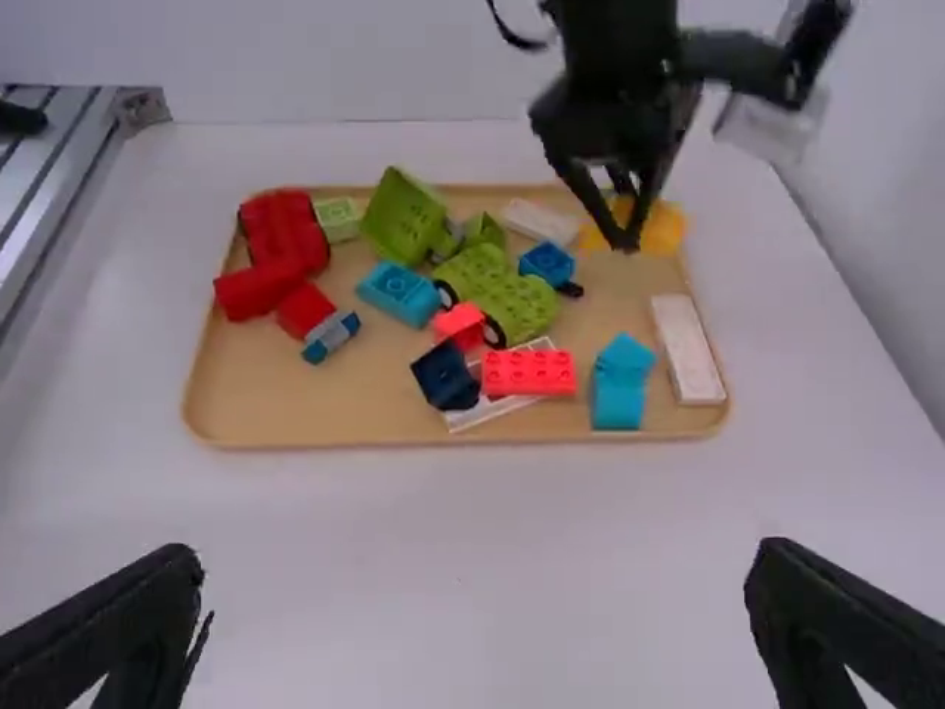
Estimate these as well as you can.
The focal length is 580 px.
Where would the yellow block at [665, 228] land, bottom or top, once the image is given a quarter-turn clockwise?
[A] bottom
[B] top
A
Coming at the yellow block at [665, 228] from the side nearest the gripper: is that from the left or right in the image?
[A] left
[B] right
A
